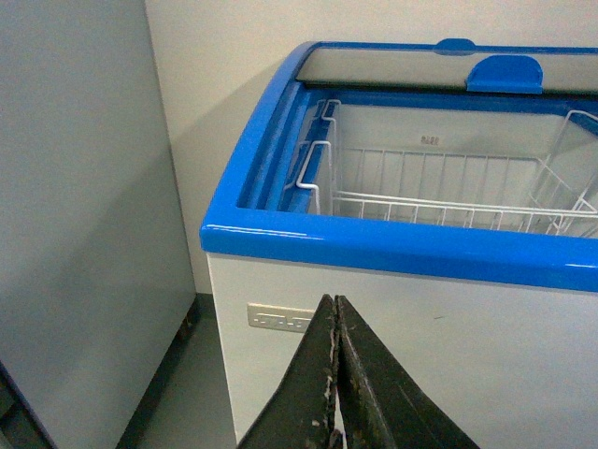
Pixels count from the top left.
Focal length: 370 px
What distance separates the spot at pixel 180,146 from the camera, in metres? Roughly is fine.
Its depth is about 0.90 m.
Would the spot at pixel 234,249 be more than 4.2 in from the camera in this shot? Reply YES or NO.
YES
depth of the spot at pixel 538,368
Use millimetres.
I'd estimate 279 mm.
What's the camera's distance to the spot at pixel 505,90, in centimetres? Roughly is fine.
That's 42 cm.
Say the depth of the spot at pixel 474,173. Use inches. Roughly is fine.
Somewhere near 29 in.
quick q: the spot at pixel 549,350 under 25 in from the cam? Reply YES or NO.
YES
